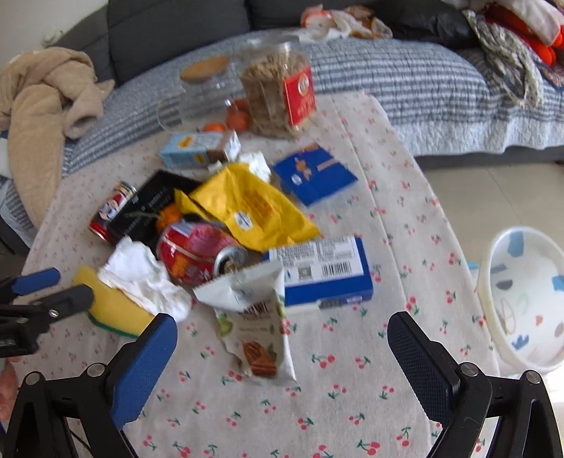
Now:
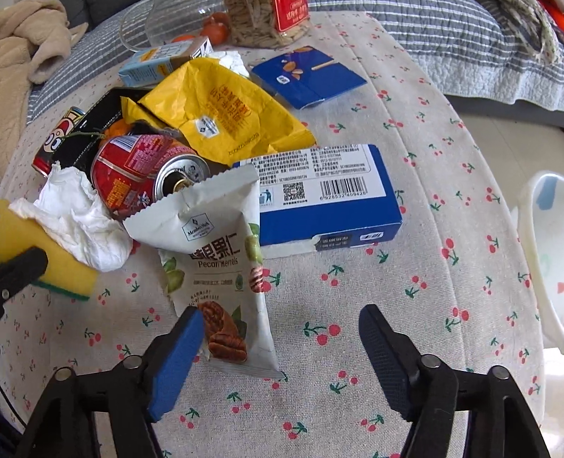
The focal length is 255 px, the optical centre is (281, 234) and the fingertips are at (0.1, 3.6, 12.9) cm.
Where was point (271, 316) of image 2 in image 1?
[291, 350]
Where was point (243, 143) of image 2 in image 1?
[270, 234]
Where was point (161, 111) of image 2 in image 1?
[209, 207]
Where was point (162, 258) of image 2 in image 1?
[217, 313]
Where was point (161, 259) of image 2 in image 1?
[216, 314]
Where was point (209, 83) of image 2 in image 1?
[243, 186]
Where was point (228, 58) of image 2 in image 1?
[255, 161]
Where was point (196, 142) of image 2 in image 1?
[236, 233]
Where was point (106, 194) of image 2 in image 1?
[171, 266]
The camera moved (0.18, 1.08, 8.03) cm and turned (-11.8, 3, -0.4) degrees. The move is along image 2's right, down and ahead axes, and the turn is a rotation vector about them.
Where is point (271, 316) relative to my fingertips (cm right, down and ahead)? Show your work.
Same point in image 1: (291, 350)
Lens distortion: too large to triangulate
Estimated depth ≈ 12.8 cm
Right of the camera ≈ -0.5 cm
Down from the camera ≈ 4.3 cm
Offset = (right, down, depth) - fingertips = (-0.5, 4.3, 12.8) - (0.1, 3.6, 12.9) = (-0.6, 0.7, -0.1) cm
Is that point where the fingertips would close? yes
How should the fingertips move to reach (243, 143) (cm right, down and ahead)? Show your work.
Same point in image 1: (270, 234)
Lens distortion: too large to triangulate
Estimated depth ≈ 16.0 cm
Right of the camera ≈ -2.5 cm
Down from the camera ≈ -6.0 cm
Offset = (right, down, depth) - fingertips = (-2.5, -6.0, 16.0) - (0.1, 3.6, 12.9) = (-2.6, -9.6, 3.1) cm
Is that point where the fingertips would close? no
